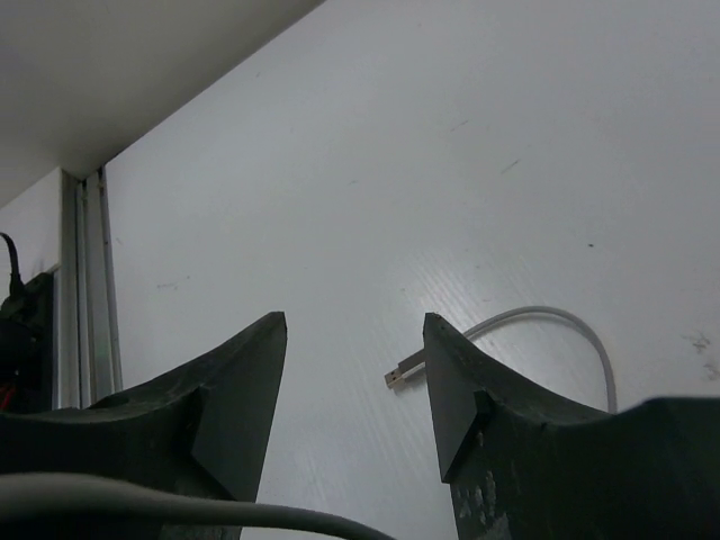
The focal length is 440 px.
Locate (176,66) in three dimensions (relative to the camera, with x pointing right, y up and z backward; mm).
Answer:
(-259, 266, -583)

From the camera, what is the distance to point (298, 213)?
0.40 m

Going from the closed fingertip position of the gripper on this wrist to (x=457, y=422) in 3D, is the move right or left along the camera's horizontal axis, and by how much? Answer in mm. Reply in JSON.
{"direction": "right", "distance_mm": 24}

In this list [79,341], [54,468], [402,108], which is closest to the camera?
[54,468]

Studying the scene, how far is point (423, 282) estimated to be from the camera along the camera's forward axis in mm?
318

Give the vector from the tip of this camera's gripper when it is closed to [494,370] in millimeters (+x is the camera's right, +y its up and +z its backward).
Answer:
(32, -3, 55)

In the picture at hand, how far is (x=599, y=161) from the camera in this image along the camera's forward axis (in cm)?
30.6

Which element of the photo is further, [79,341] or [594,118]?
[79,341]

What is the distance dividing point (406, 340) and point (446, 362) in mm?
200

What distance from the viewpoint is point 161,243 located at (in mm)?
459

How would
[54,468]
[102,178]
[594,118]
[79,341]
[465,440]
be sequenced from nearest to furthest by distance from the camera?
[54,468], [465,440], [594,118], [79,341], [102,178]

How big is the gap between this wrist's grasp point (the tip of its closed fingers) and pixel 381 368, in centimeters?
16.1

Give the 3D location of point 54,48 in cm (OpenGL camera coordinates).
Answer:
(-37.7, 26.1, -52.2)

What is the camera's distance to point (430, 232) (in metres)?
0.34

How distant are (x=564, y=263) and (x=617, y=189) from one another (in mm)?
64

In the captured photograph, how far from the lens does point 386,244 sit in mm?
346

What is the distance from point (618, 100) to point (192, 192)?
408 millimetres

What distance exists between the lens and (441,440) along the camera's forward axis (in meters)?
0.11

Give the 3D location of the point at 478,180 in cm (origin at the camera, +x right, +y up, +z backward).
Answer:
(8.3, 6.6, -33.9)

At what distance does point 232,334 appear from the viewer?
36.7 cm

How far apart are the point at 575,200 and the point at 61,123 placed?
0.64 meters

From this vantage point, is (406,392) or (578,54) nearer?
(406,392)

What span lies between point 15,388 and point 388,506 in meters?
0.40

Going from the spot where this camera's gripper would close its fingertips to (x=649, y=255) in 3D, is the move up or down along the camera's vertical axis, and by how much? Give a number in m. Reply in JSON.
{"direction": "up", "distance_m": 0.026}

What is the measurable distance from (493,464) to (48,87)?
0.69 meters

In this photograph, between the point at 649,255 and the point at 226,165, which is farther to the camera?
the point at 226,165

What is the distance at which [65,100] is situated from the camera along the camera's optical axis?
56.4 cm
